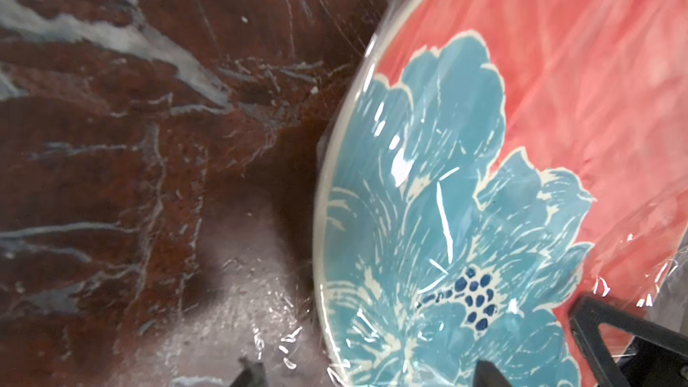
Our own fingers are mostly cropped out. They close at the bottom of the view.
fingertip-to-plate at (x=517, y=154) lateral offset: 66 mm right
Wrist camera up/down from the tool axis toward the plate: up
